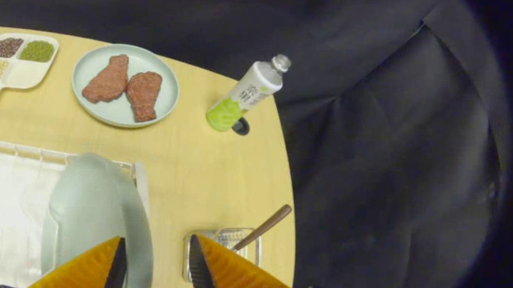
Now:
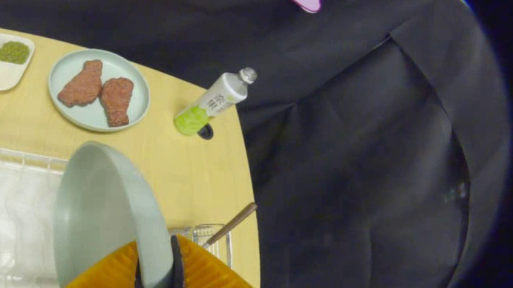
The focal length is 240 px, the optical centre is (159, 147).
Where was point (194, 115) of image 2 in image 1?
[226, 108]
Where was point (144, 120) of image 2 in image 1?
[172, 115]
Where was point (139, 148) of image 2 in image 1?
[167, 144]
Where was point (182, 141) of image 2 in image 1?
[214, 137]
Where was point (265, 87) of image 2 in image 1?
[305, 80]
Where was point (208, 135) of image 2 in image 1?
[243, 130]
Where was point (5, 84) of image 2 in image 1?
[29, 82]
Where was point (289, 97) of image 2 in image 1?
[331, 90]
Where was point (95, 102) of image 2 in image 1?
[121, 98]
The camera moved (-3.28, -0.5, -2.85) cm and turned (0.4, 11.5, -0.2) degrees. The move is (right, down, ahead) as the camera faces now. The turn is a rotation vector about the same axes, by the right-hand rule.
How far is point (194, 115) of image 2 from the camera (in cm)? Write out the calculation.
In image 1: (226, 108)
Lens distortion: too large to triangulate
Depth ≈ 47.1 cm
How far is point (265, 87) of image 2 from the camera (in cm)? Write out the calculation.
In image 1: (305, 80)
Lens distortion: too large to triangulate
Depth ≈ 76.1 cm
